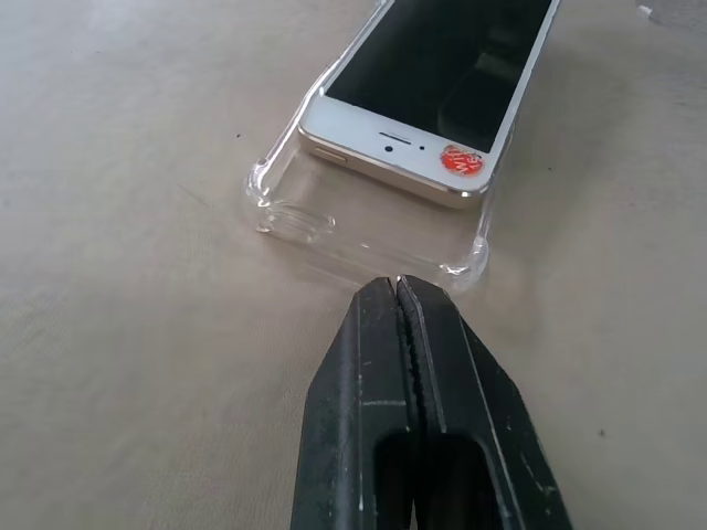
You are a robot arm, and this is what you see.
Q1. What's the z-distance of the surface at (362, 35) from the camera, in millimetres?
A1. 134 mm.

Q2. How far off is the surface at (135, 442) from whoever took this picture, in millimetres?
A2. 83 mm.

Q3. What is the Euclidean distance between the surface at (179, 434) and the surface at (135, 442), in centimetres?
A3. 0.8 cm.

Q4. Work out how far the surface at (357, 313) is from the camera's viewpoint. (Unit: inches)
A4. 3.1 in.

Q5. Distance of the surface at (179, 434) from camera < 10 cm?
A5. Yes.

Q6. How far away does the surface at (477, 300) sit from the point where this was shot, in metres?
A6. 0.107 m.

